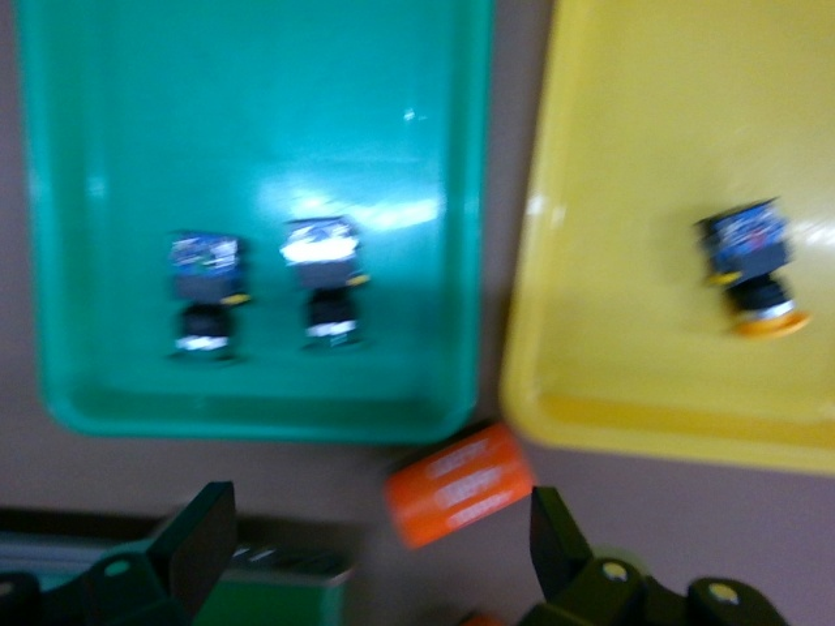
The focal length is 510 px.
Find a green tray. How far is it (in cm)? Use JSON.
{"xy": [261, 104], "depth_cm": 29.8}
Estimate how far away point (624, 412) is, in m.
0.320
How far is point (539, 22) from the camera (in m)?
0.295
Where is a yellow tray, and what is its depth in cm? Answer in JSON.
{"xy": [651, 183], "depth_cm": 30.8}
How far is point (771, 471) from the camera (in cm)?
33.6
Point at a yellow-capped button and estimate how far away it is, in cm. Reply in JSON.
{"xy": [749, 261], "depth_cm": 28.9}
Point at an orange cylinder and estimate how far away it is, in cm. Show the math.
Location: (459, 483)
Edges: (392, 518), (522, 453)
Apparent size = sqrt((522 - 392)^2 + (518 - 453)^2) = 145 px
Actual size: about 8.5 cm
Distance = focal length * actual size / apparent size = 510 * 8.5 / 145 = 29.9 cm
